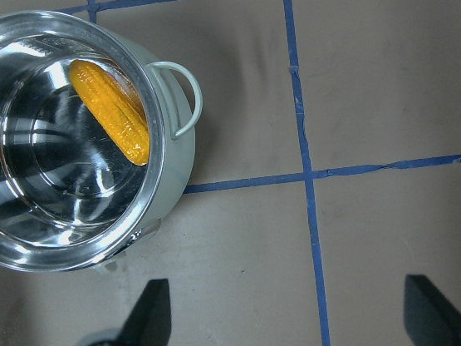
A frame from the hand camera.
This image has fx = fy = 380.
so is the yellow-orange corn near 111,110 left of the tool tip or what yes
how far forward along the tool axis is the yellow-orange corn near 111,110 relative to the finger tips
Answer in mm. 253 mm
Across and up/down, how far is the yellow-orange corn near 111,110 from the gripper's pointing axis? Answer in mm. left by 165 mm and up by 73 mm
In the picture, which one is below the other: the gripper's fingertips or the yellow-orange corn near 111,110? the gripper's fingertips
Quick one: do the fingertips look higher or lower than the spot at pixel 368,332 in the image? higher
